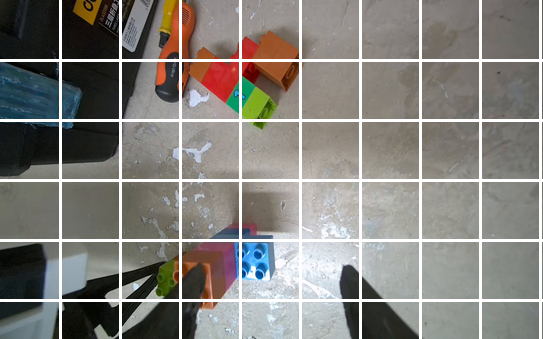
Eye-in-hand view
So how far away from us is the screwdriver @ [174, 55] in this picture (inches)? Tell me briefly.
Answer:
Estimated at 8.7 inches.
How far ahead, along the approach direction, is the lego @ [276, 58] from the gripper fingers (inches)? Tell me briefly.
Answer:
Estimated 5.8 inches.
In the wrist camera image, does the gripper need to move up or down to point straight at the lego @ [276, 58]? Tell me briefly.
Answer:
I'd say up.
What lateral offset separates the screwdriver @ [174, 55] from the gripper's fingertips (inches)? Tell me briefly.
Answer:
4.5 inches to the left.
